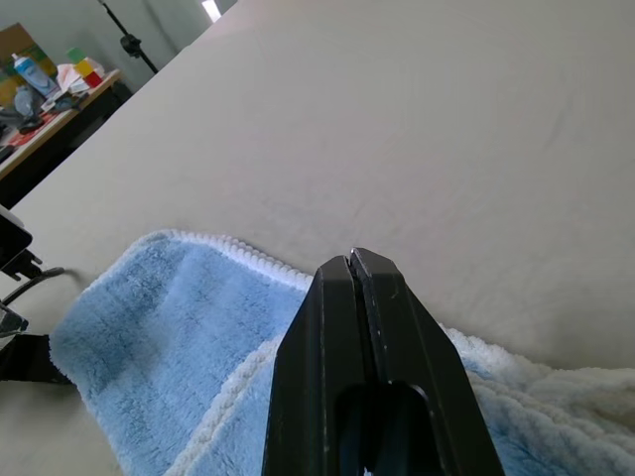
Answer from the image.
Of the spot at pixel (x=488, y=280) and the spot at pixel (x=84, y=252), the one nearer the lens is the spot at pixel (x=488, y=280).
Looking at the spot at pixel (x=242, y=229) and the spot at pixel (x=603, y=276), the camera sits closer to the spot at pixel (x=603, y=276).
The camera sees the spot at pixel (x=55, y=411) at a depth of 9 inches.
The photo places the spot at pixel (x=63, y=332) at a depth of 9 inches.
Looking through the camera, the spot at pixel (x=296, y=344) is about 3 inches away.
